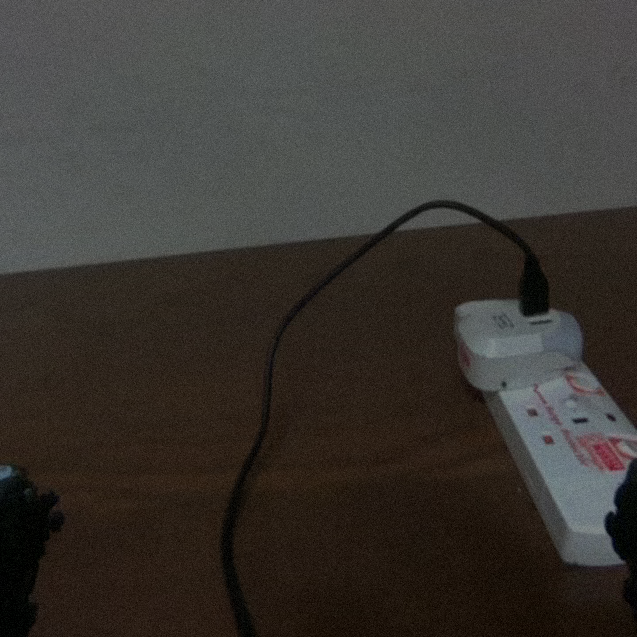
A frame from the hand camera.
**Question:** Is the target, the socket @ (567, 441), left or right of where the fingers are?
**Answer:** Right

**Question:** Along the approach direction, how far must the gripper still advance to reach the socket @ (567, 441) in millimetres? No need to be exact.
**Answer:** Around 171 mm

